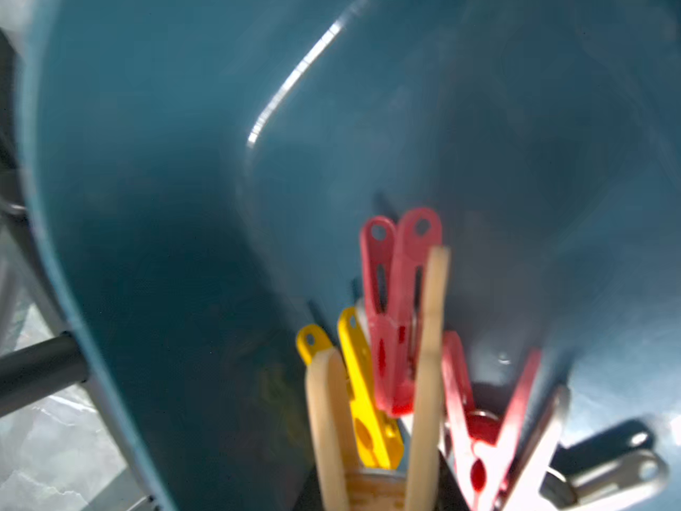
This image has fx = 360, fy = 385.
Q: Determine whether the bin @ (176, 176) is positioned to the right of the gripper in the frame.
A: No.
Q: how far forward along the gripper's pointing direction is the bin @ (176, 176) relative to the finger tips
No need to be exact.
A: Roughly 0.06 m ahead of the tips.
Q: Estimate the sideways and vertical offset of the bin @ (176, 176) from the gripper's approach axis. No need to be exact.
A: Go 0.07 m to the left and 0.06 m up.
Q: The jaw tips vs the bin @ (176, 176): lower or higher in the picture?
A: The jaw tips are lower in the picture.
